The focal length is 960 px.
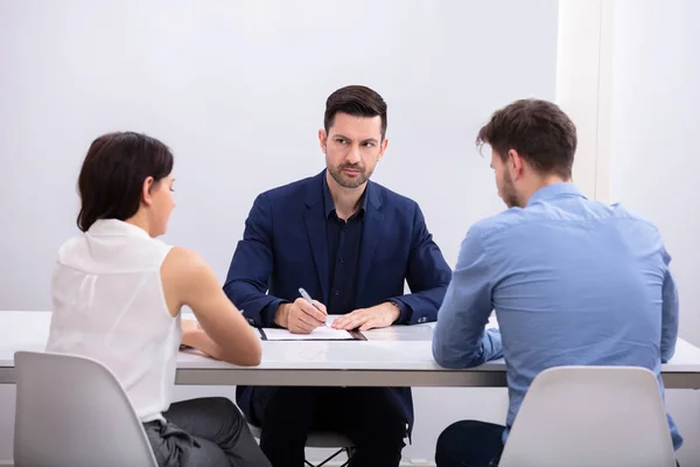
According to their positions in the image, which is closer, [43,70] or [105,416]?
[105,416]

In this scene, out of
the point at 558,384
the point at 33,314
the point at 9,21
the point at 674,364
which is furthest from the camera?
the point at 9,21

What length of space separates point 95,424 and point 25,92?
2473mm

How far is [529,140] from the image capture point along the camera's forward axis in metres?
2.39

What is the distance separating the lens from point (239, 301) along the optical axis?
2.99m

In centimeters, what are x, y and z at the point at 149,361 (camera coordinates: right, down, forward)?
(-45, 29, 214)

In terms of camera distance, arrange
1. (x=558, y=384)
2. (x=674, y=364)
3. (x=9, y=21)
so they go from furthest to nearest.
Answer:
(x=9, y=21)
(x=674, y=364)
(x=558, y=384)

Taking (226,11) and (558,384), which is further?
(226,11)

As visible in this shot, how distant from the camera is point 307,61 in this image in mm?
4203

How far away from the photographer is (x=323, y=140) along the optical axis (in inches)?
132

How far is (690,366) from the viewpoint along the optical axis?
242cm

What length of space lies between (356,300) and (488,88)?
4.78 ft

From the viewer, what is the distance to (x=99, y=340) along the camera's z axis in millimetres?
2129

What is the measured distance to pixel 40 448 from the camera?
2111mm

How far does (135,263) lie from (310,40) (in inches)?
89.4

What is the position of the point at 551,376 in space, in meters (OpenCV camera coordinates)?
(0.42, 0.30, 2.01)

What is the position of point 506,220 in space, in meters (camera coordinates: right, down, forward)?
(0.37, -0.03, 2.26)

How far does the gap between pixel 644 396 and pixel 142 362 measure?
109cm

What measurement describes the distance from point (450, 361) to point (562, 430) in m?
0.36

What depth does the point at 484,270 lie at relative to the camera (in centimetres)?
226

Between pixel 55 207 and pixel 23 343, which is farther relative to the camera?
pixel 55 207

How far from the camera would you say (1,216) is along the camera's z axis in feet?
13.6

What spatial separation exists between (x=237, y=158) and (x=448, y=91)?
0.98m
